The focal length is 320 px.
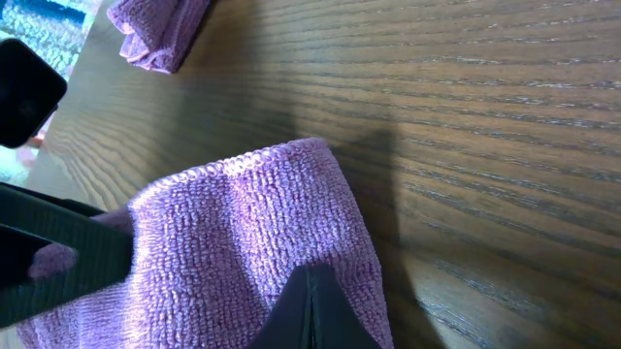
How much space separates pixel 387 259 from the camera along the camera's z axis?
0.344 ft

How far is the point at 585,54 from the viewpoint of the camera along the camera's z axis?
0.281 feet

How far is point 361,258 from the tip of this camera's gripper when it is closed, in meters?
0.019

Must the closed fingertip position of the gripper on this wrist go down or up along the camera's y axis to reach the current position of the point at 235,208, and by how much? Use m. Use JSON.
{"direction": "up", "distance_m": 0.023}

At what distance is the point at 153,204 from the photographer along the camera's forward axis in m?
0.102

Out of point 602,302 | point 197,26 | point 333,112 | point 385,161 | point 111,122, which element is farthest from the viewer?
point 111,122

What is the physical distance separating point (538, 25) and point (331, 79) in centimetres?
7.8

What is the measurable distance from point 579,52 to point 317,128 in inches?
3.58

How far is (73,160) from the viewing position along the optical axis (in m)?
0.403

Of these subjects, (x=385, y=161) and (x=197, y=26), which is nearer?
(x=385, y=161)

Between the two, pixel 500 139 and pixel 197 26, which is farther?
pixel 197 26

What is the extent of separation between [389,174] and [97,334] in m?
0.119

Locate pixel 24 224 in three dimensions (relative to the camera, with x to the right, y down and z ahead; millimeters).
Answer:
(-83, 15, 91)

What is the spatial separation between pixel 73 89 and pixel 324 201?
2.027ft

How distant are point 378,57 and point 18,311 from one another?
148mm

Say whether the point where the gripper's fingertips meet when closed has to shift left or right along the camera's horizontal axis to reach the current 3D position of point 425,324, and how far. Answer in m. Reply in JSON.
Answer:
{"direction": "right", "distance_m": 0.035}

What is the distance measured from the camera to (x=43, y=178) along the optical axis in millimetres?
488

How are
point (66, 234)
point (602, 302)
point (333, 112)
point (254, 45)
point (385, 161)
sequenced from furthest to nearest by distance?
point (254, 45) > point (333, 112) > point (385, 161) > point (66, 234) > point (602, 302)

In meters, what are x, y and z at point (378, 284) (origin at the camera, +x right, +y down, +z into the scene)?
(0.022, 0.035, 0.098)

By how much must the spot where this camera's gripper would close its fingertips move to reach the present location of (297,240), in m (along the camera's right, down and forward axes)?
(-0.003, -0.014, 0.001)

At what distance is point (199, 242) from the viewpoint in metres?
0.097

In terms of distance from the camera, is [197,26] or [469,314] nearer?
[469,314]

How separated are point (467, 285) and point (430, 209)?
0.024 meters

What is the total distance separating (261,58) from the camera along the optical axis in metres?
0.187

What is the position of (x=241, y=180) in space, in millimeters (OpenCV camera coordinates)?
(-22, 3, 102)

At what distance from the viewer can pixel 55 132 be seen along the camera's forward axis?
0.525m

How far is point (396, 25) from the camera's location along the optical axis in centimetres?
13.0
